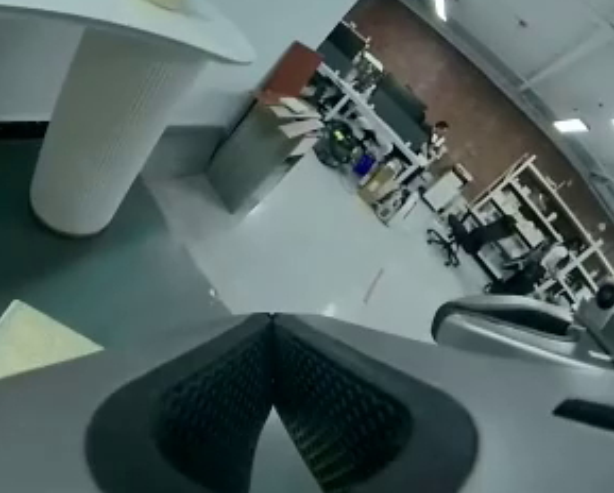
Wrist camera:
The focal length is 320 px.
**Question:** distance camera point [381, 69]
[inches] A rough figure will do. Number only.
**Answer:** 132

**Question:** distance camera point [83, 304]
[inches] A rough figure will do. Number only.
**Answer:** 31

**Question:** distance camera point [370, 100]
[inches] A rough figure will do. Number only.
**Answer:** 129

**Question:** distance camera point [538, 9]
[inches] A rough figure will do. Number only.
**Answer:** 98

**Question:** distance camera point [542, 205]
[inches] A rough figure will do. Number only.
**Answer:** 206

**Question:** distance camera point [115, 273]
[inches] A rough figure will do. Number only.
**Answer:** 36

